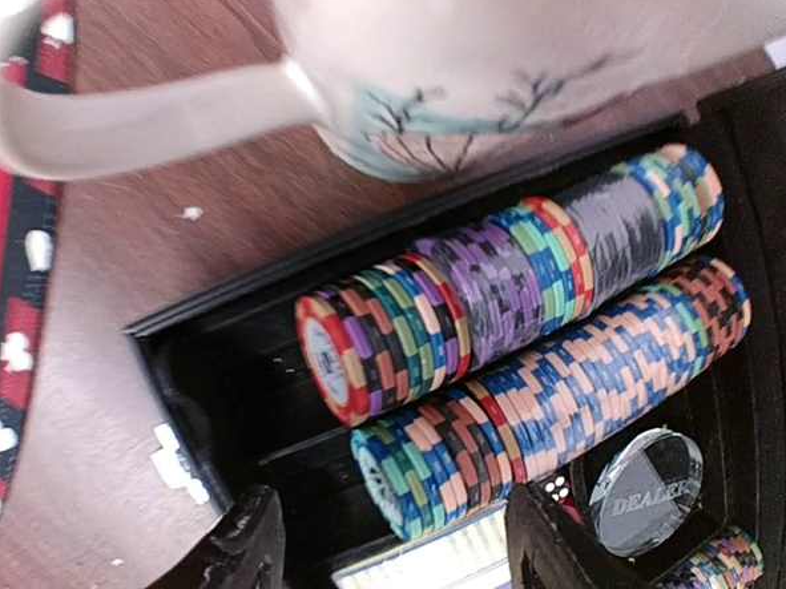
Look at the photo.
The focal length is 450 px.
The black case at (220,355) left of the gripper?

Yes.

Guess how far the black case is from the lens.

13.3 cm.

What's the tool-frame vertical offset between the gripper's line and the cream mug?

Up 9.0 cm.

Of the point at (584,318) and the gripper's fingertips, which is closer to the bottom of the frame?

The gripper's fingertips.

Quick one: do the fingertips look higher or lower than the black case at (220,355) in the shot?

Lower.

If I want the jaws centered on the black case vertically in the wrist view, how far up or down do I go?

Up 0.8 cm.

